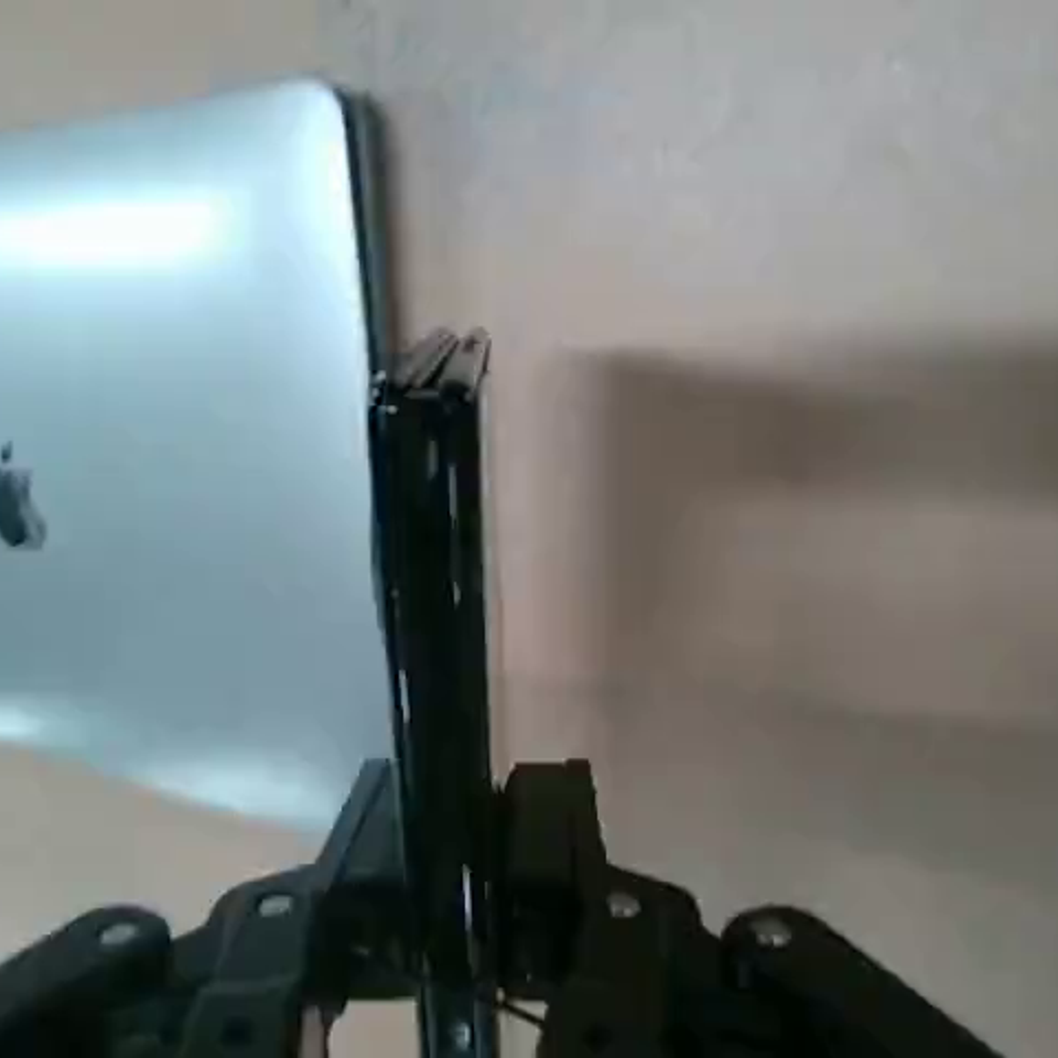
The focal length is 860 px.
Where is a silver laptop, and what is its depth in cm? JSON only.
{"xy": [98, 336], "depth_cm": 24.4}
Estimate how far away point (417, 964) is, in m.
0.11
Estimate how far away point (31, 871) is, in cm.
35.8
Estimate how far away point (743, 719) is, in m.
0.20
